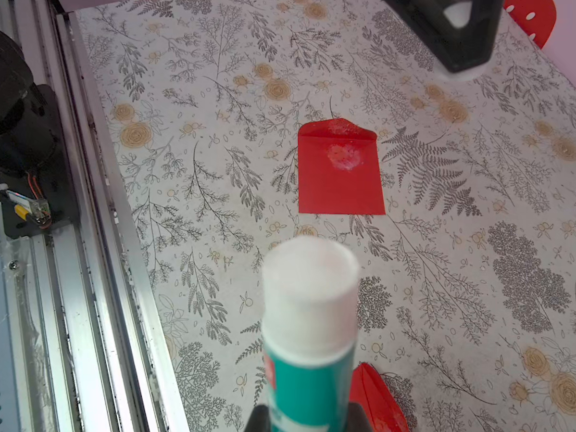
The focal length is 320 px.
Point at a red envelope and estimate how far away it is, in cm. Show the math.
Location: (337, 149)
Edges: (340, 118), (341, 213)
Size in the image = sqrt((341 - 340)^2 + (213 - 118)^2) = 95 px
Physical size ≈ 11.3 cm
Distance = focal length * physical size / size in the image = 320 * 11.3 / 95 = 38.1 cm
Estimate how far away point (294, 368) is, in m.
0.064
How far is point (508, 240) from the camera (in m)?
0.396
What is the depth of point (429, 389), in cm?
31.9
